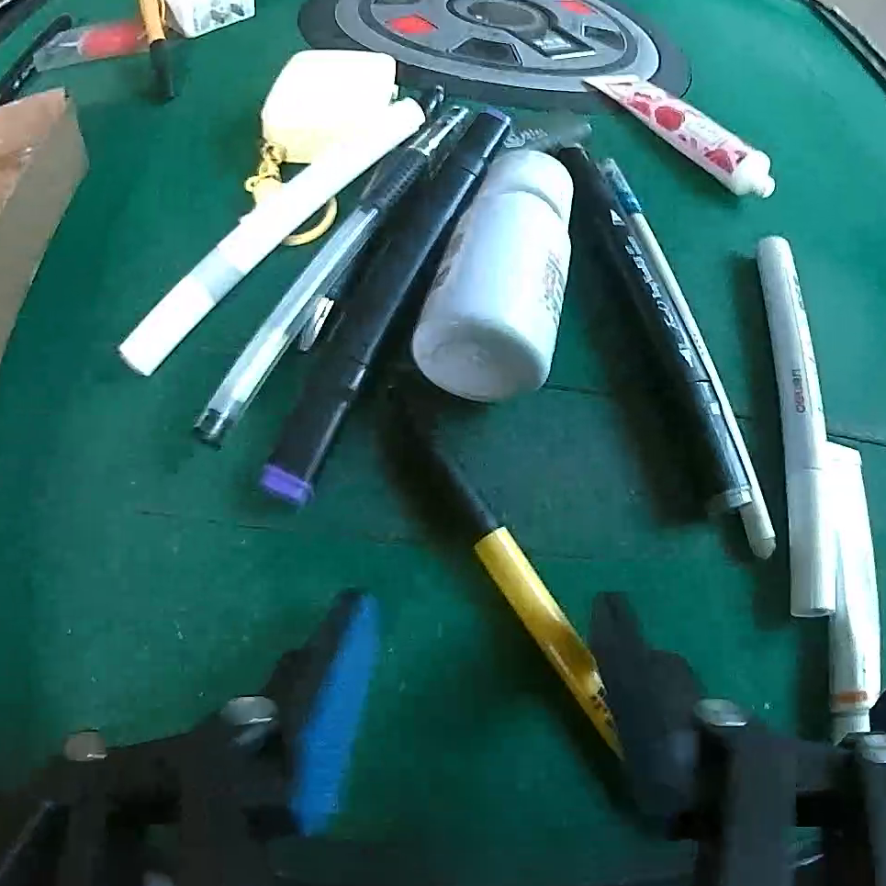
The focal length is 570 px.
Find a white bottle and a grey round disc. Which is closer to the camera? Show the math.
White bottle: pixel (498, 285), depth ≈ 13.0 cm
Grey round disc: pixel (498, 38), depth ≈ 24.0 cm
Compare the depths: 13.0 < 24.0
Closer: white bottle
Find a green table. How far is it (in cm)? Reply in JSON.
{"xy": [121, 588], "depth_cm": 12.1}
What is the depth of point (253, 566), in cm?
13.0
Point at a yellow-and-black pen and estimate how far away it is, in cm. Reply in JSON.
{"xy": [534, 607], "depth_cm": 13.2}
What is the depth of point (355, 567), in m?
0.134
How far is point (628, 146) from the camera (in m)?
0.215
